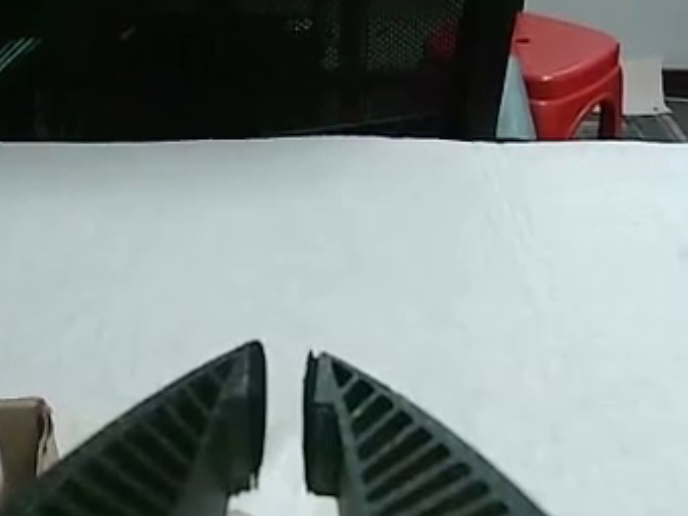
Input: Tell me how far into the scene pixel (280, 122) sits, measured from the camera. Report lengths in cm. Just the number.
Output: 67.5
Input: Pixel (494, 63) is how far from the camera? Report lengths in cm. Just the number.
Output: 63.4
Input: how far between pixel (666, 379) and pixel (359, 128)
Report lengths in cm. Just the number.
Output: 39.0
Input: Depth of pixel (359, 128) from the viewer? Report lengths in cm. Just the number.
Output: 68.3
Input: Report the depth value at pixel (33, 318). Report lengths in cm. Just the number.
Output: 36.1
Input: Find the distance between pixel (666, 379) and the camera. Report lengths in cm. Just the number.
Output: 33.5
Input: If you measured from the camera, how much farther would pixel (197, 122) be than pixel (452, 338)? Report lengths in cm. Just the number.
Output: 31.9
